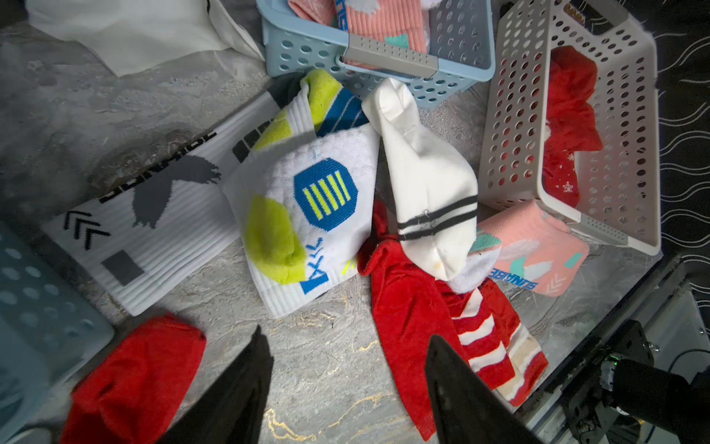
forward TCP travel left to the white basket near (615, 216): 22.8 centimetres
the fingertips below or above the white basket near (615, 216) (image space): Below
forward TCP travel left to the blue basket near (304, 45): 17.1 centimetres
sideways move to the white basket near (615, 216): Right 35.3 centimetres
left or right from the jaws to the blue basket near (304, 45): Left
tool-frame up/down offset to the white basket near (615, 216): Down 6.7 centimetres
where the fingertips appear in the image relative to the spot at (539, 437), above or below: Above
